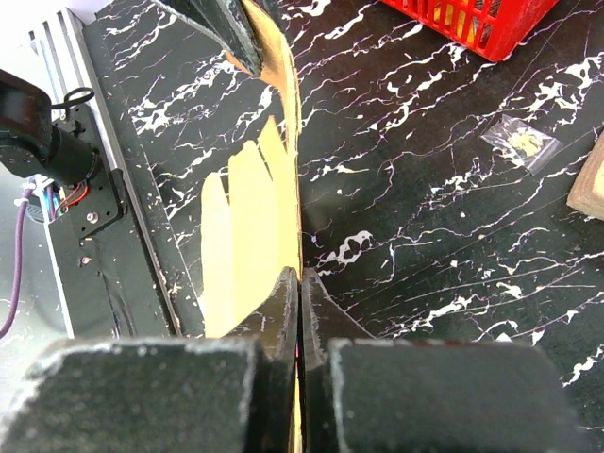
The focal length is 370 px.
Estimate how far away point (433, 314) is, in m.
0.34
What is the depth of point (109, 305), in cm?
43.6
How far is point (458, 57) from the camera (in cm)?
40.1
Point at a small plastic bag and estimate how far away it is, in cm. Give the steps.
Location: (519, 142)
Endpoints: (495, 124), (550, 161)
Size in pixels = √((550 - 495)² + (161 - 124)²) = 66 px
Real size ≈ 6.1 cm
Distance = focal length · real size / size in pixels = 370 · 6.1 / 66 = 34.2 cm
